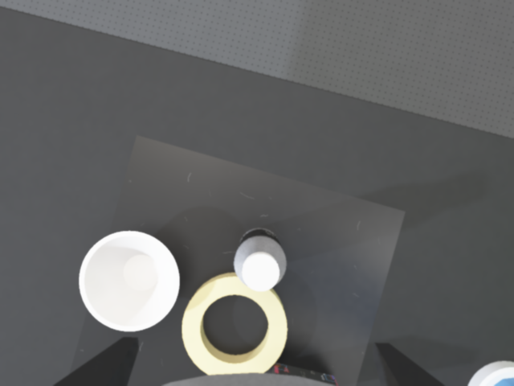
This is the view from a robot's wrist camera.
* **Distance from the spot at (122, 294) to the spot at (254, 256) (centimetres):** 20.2 centimetres
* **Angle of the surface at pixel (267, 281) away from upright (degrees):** 90°
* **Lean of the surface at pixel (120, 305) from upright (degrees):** 30°
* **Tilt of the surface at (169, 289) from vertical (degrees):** 30°
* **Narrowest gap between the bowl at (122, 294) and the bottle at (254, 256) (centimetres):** 6.2 centimetres
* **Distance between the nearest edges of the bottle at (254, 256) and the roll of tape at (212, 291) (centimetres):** 0.8 centimetres
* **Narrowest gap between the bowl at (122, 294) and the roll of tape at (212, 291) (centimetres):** 2.5 centimetres
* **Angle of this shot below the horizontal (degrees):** 90°
